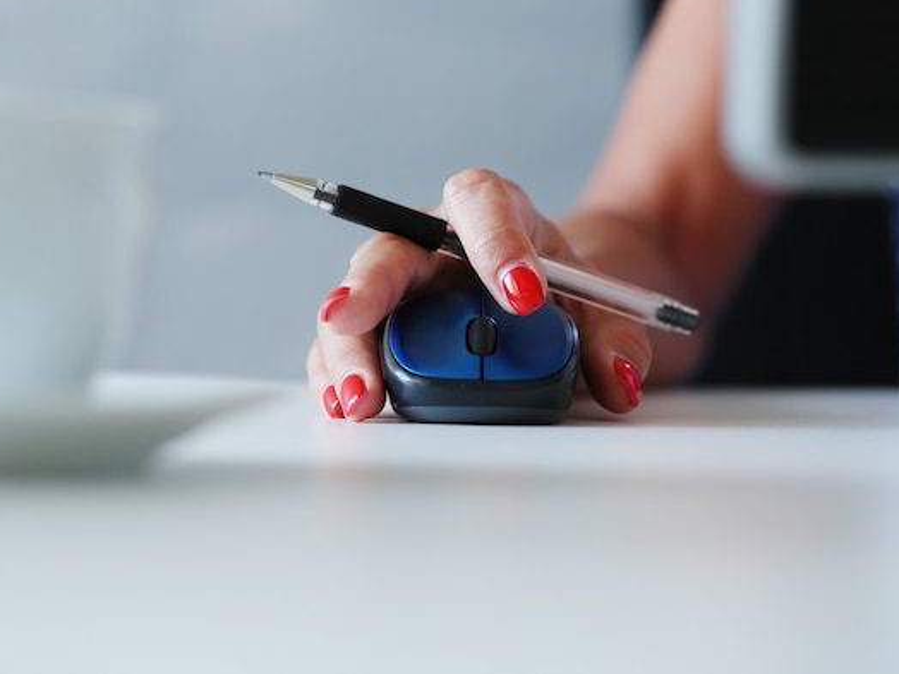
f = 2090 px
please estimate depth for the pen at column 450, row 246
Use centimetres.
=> Depth: 67.5cm.
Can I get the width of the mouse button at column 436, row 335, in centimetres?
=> Maybe 2.5cm.
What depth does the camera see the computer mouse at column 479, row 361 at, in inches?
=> I'd say 24.1in.
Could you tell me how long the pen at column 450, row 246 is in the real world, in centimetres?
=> Maybe 14.8cm.
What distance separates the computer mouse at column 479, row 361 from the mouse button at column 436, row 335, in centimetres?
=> Best guess: 1.6cm.
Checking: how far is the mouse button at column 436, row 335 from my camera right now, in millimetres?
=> Its depth is about 619mm.
